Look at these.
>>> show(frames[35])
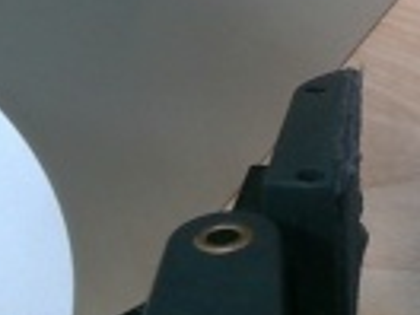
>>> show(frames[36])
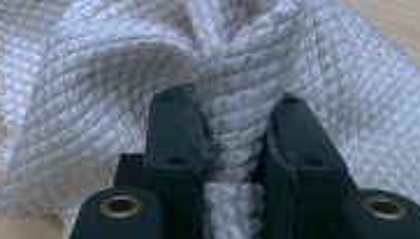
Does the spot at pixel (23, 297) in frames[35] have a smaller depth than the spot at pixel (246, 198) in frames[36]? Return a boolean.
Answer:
False
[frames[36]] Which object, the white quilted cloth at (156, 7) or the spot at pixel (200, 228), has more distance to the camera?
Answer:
The white quilted cloth at (156, 7).
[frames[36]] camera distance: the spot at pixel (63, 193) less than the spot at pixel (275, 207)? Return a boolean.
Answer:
False
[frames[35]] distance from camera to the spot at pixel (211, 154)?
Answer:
11.6 centimetres.
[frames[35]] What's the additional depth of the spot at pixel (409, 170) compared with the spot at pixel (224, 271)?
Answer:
6.2 centimetres.
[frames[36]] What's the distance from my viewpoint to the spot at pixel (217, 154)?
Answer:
9.3 centimetres.
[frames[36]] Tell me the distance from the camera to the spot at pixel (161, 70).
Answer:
11.4 centimetres.
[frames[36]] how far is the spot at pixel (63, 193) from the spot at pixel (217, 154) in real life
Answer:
4.3 centimetres.
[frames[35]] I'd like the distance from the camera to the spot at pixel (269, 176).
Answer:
7.4 centimetres.
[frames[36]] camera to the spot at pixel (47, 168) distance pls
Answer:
11.4 centimetres.
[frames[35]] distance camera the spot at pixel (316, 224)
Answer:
7.2 centimetres.
